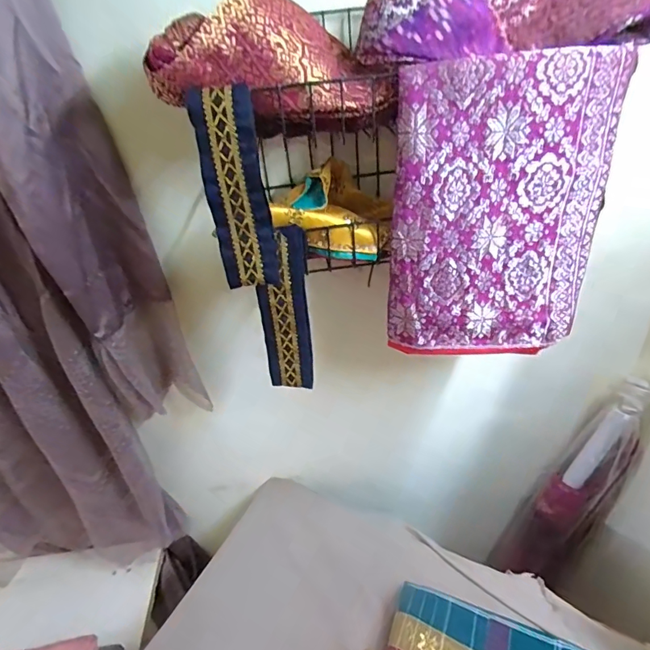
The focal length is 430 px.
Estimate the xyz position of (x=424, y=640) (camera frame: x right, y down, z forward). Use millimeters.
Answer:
(117, 372, 511)

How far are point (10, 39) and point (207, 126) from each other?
0.616 ft

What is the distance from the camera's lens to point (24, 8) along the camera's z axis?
360 mm

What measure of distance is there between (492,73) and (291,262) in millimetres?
240

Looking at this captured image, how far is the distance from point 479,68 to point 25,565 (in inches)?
38.90

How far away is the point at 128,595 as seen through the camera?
2.485 ft

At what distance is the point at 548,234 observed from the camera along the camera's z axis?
44.6 centimetres

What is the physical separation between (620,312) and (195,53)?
720 mm

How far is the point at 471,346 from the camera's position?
50.0cm

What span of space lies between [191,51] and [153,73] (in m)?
0.035

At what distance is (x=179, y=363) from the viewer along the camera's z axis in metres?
0.622

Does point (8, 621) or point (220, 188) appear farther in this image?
point (8, 621)

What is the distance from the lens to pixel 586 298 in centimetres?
72.7

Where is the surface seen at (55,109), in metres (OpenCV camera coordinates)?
(-0.255, -0.204, 0.411)

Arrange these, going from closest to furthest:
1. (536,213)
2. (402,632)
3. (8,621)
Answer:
(536,213) < (402,632) < (8,621)

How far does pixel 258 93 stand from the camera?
1.189 feet

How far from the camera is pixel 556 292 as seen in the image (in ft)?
1.545

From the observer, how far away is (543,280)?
18.39 inches

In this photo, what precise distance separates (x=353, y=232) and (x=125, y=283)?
27.9 centimetres

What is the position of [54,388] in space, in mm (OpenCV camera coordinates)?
(-371, 87, 595)

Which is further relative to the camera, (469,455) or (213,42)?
(469,455)

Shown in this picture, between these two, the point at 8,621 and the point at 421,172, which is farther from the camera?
the point at 8,621

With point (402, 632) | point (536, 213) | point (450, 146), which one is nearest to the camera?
point (450, 146)
